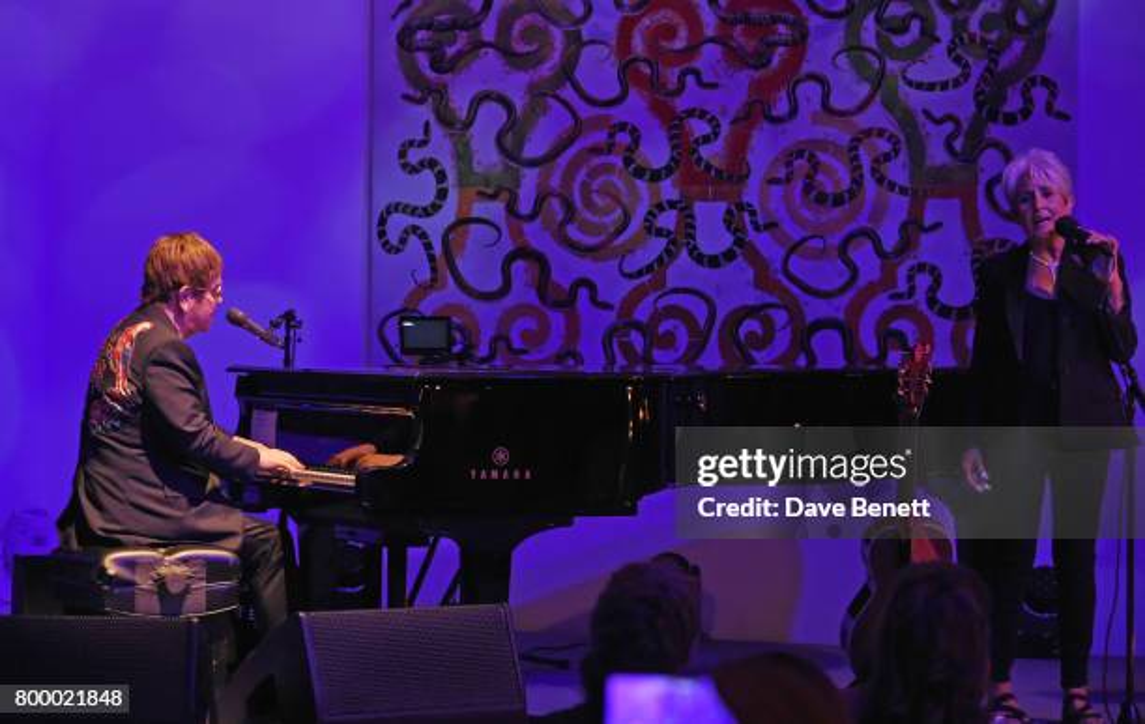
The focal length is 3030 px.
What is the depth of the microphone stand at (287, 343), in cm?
924.2
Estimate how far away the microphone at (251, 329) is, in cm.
843.0
